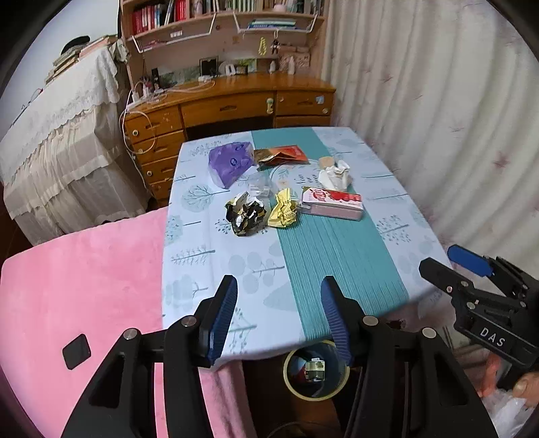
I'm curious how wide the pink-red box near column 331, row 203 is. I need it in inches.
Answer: 2.5 in
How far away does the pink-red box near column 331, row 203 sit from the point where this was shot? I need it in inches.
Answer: 17.6 in
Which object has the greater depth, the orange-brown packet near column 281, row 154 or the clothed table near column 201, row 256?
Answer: The orange-brown packet
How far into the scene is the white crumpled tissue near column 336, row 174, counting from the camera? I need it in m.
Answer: 0.484 m
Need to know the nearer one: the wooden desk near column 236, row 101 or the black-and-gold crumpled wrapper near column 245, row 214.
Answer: The black-and-gold crumpled wrapper
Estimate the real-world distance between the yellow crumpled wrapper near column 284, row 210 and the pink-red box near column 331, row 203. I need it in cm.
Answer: 10.8 cm
